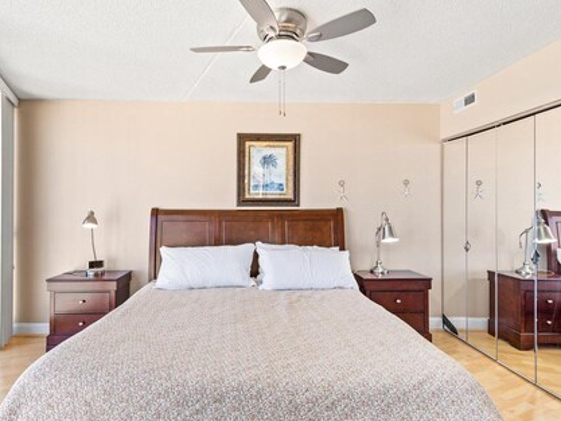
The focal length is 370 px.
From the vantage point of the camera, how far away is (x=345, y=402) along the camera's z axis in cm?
148

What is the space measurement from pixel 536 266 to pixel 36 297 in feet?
15.1

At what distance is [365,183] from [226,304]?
2197 mm

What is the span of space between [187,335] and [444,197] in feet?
10.7

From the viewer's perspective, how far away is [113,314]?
7.64 ft

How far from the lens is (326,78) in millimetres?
3356

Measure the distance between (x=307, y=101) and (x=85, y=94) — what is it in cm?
227

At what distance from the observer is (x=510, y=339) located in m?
3.38

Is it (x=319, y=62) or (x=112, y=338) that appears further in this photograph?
(x=319, y=62)

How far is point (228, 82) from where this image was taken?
339cm

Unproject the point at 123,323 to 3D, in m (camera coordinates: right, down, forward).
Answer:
(-0.92, 0.66, 2.12)

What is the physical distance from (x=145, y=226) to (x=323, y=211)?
1.88 meters

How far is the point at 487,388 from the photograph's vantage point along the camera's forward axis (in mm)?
2987

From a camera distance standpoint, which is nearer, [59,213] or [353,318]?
[353,318]

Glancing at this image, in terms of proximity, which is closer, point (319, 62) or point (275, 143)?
point (319, 62)

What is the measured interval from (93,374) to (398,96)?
144 inches

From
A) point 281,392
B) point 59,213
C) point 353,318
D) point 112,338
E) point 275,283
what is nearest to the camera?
point 281,392

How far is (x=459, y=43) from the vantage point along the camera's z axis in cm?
276

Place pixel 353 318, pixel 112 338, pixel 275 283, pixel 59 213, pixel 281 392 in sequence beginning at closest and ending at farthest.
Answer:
pixel 281 392 < pixel 112 338 < pixel 353 318 < pixel 275 283 < pixel 59 213

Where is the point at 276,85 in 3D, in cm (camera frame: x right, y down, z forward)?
(-5, -117, 351)

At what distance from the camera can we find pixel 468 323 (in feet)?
12.8

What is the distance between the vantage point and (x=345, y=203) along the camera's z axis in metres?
4.09

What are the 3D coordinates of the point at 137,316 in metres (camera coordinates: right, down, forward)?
(-0.89, 0.66, 2.26)
